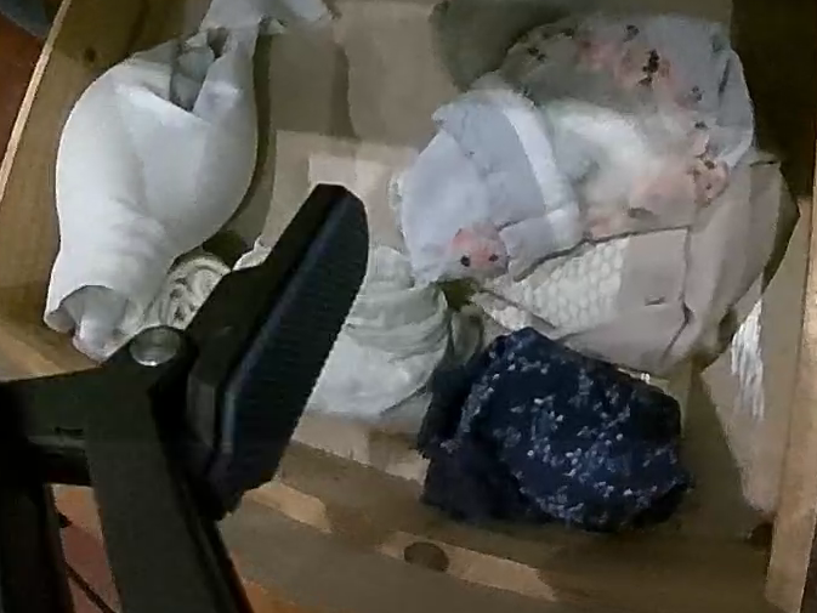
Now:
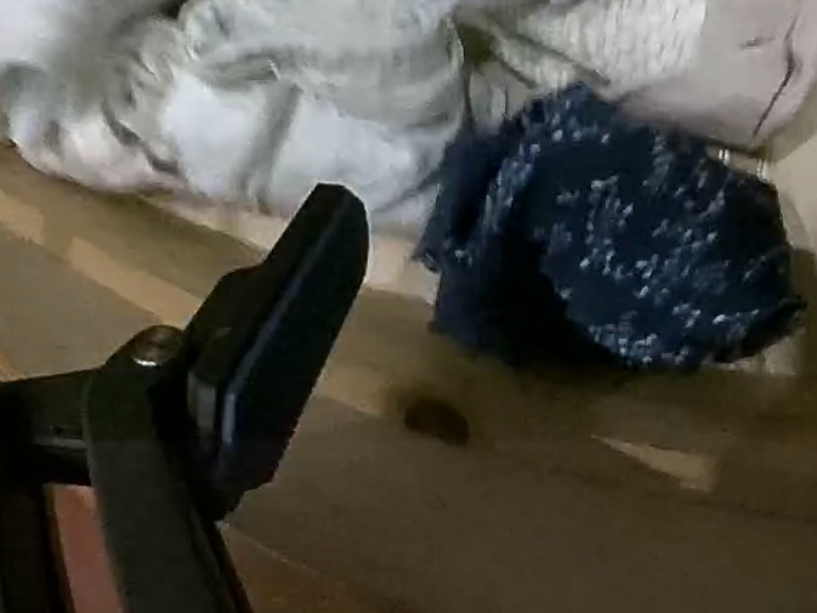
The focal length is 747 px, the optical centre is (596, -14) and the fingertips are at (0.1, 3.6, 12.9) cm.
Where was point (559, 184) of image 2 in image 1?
[512, 400]
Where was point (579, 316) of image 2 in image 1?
[529, 490]
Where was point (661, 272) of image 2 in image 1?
[583, 460]
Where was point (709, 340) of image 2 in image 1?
[622, 508]
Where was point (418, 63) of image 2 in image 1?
[413, 312]
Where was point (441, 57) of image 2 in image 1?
[430, 308]
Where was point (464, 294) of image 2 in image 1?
[446, 474]
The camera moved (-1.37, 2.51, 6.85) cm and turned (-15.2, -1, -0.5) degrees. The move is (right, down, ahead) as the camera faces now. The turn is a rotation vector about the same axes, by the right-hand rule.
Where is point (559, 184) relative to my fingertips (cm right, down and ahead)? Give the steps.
In image 1: (512, 400)
Lens distortion: too large to triangulate
Depth by eye ≈ 15.0 cm
Right of the camera = (x − centre x) × depth ÷ focal length = (559 − 596) × 15.0 ÷ 747 = -0.7 cm
Down from the camera = (y − centre y) × depth ÷ focal length = (184 − (-14)) × 15.0 ÷ 747 = 4.0 cm
Offset = (right, down, depth) − fingertips = (-0.7, 4.0, 15.0) − (0.1, 3.6, 12.9) = (-0.8, 0.4, 2.1) cm
Between the fingers? no
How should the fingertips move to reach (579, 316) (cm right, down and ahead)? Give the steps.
In image 1: (529, 490)
Lens distortion: too large to triangulate
Depth by eye ≈ 14.3 cm
Right of the camera ≈ -0.4 cm
Down from the camera ≈ 6.8 cm
Offset = (right, down, depth) − fingertips = (-0.4, 6.8, 14.3) − (0.1, 3.6, 12.9) = (-0.5, 3.2, 1.4) cm
Between the fingers? no
